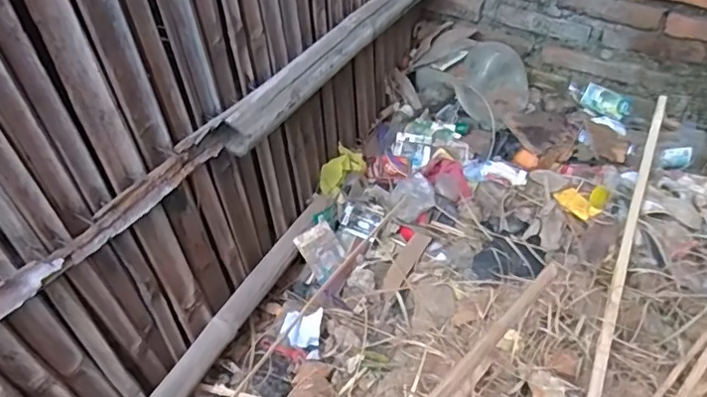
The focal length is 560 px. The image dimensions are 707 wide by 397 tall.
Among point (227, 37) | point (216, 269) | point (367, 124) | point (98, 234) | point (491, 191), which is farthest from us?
point (367, 124)

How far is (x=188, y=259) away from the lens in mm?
812

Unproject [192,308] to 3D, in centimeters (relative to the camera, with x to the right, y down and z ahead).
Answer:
(-24.0, 16.3, 83.6)

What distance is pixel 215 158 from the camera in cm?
79.0

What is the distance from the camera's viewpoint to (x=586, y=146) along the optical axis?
1170 millimetres

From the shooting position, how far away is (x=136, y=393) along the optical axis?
77.2 centimetres

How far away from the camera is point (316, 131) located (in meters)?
1.037

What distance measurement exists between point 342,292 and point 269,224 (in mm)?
175

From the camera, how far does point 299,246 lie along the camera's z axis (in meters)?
0.992

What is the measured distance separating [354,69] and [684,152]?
69.1 cm

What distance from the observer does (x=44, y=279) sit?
59.3 cm

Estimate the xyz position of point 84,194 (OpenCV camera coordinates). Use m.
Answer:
(-0.301, -0.005, 0.630)

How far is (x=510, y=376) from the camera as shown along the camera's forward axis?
85.8 cm

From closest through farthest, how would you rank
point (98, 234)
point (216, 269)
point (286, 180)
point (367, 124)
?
point (98, 234) → point (216, 269) → point (286, 180) → point (367, 124)

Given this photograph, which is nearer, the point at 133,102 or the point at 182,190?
the point at 133,102

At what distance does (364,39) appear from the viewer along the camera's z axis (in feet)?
3.174

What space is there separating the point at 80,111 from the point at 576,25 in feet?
3.421

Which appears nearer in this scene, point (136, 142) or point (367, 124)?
point (136, 142)

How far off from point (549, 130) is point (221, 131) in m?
0.722

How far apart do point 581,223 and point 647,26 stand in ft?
1.496

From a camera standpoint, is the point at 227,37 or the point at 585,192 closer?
the point at 227,37

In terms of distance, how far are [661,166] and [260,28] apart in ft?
2.786

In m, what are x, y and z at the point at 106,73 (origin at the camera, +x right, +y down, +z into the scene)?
(-0.271, -0.137, 0.617)
